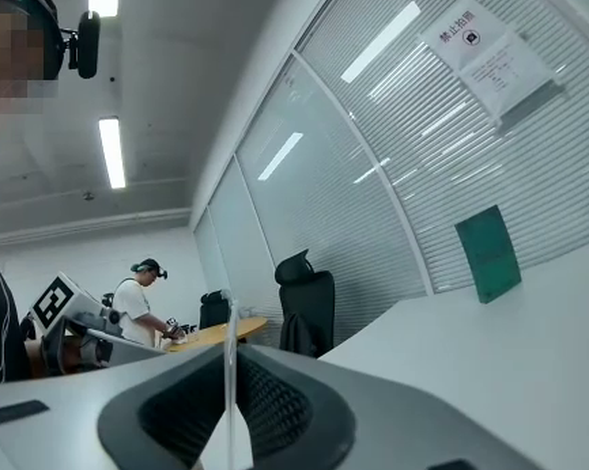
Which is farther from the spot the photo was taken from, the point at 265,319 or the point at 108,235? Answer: The point at 108,235 is the more distant one.
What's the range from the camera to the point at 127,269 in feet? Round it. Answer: Depth: 9 feet.
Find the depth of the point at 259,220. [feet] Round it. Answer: The depth is 6 feet.
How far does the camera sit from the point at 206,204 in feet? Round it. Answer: The camera is 9 feet from the point at 206,204.
